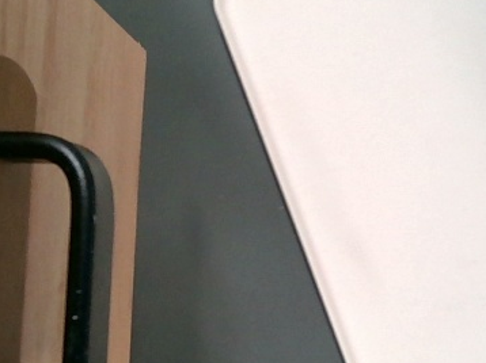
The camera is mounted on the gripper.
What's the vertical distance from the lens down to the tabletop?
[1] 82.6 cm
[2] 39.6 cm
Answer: [2]
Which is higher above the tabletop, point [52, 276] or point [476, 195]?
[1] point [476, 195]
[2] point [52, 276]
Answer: [2]
